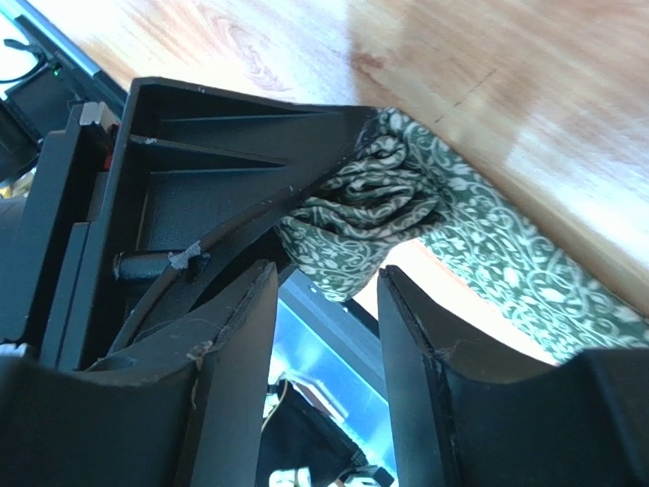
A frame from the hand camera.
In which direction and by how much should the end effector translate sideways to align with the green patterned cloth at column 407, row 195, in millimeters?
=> right: 29
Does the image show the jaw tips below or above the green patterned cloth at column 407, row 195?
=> below
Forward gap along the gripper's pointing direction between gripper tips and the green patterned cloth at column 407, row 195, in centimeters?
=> 3.0
